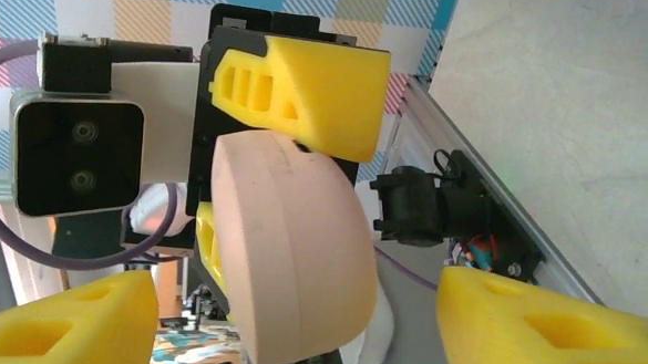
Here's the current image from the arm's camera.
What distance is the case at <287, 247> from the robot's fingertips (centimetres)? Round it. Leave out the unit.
2

